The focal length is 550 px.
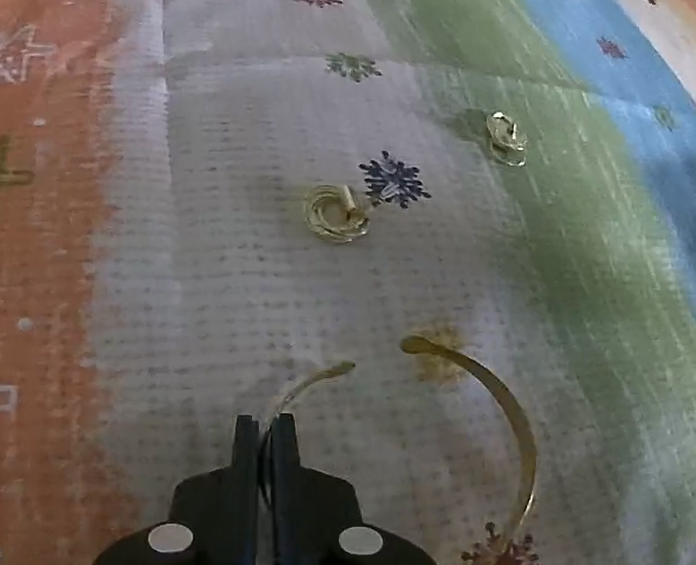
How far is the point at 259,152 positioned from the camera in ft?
0.547

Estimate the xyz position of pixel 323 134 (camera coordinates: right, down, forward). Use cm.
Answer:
(-0.7, -4.9, 17.9)

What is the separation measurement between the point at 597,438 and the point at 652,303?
69 mm

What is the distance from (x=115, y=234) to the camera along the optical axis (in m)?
0.137

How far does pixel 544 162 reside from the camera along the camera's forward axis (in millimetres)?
208

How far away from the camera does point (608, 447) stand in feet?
0.485

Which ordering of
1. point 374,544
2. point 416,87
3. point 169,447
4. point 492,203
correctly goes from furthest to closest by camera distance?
point 416,87, point 492,203, point 169,447, point 374,544

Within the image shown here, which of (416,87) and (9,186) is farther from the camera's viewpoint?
(416,87)

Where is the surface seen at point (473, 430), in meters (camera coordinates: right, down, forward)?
(0.034, 0.038, 0.138)

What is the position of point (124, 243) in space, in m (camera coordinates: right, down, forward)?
(-0.059, -0.011, 0.136)

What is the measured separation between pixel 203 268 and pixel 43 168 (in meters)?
0.060

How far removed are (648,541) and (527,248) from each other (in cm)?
10.3

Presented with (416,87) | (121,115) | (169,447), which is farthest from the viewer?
(416,87)

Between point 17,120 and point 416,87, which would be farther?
point 416,87

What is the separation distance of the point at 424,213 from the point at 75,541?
0.135 meters

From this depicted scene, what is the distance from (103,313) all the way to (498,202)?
0.134 meters

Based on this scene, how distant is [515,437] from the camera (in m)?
0.140

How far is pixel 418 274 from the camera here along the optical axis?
15.9 centimetres

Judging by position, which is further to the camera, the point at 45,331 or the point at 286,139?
the point at 286,139

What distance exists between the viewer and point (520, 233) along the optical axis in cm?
18.2

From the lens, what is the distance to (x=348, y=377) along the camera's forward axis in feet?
0.444

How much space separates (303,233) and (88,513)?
0.307 ft

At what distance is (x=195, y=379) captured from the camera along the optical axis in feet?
0.403
